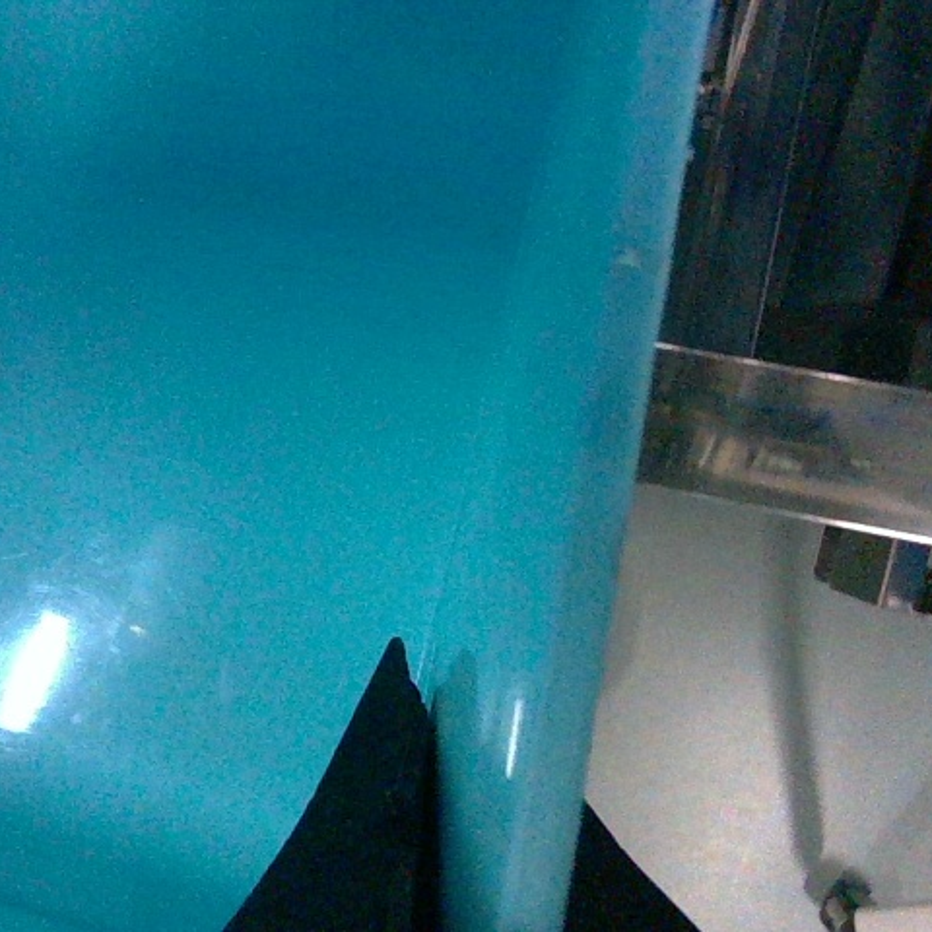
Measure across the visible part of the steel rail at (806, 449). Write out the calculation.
Real size ≈ 3.7 cm
Endpoints: (795, 512), (821, 373)
Size in pixels = sqrt((821 - 795)^2 + (512 - 373)^2) = 141 px
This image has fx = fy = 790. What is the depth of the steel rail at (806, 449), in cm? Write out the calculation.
Distance from the camera = focal length * real size / size in pixels = 790 * 3.7 / 141 = 20.7 cm
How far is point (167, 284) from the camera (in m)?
0.172
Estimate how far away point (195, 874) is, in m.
0.164
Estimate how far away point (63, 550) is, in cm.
17.1
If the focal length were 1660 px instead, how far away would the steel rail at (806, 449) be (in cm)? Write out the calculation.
Distance from the camera = focal length * real size / size in pixels = 1660 * 3.7 / 141 = 43.6 cm
